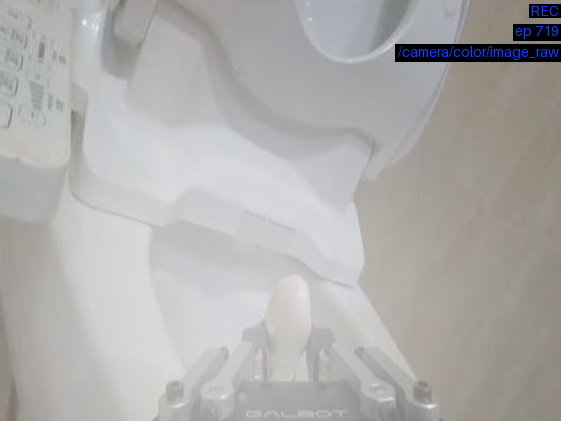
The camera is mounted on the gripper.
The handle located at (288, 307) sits 17.9 cm from the camera.
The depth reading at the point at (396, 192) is 87.1 cm.
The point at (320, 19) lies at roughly 43.9 cm from the camera.
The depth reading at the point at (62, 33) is 27.8 cm.
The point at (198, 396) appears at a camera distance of 12.9 cm.
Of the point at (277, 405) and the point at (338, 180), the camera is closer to the point at (277, 405).
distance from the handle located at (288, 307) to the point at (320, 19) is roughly 33.3 cm
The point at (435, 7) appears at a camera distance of 44.9 cm.
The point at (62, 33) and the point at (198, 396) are 25.2 cm apart.
